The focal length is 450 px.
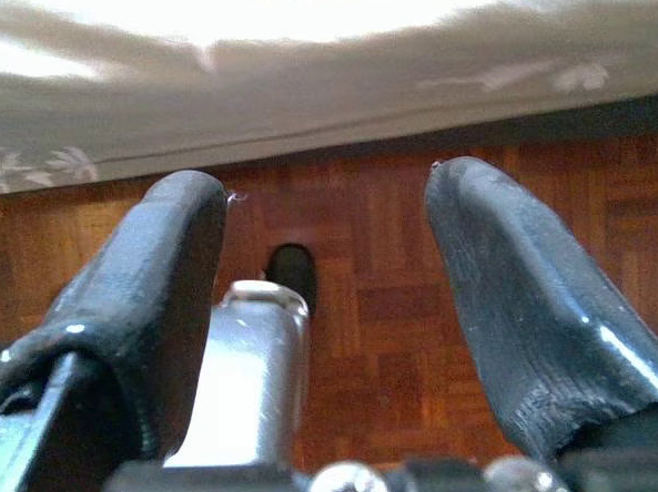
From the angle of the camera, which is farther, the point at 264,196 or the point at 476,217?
the point at 264,196

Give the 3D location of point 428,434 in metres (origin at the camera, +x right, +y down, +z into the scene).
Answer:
(0.170, 0.323, 0.748)

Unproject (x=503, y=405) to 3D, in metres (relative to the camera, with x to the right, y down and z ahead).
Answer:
(0.027, 0.025, 0.068)

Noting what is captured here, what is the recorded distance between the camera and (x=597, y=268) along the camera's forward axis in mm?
62

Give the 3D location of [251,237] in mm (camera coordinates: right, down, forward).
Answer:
(-122, -13, 693)

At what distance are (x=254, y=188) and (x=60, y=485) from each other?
0.64 meters

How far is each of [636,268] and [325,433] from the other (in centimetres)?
59.8

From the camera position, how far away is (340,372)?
72.9cm

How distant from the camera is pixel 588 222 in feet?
2.39

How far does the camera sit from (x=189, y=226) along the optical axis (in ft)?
0.23

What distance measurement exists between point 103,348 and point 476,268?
60 millimetres

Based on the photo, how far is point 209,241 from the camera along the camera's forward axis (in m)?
0.08

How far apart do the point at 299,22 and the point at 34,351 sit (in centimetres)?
25.1

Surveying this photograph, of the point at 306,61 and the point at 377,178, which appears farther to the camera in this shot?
the point at 377,178

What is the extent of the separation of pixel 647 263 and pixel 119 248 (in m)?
0.89

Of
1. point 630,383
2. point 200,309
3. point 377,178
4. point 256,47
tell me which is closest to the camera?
point 630,383

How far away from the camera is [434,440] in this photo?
75.0 cm

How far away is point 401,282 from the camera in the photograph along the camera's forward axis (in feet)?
2.31

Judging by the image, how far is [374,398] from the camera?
0.74m

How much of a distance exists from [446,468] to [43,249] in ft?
2.59

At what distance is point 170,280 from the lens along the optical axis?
6.2 cm

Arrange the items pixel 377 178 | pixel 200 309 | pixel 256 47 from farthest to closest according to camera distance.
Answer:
pixel 377 178 > pixel 256 47 > pixel 200 309

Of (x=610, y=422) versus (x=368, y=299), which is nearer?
(x=610, y=422)
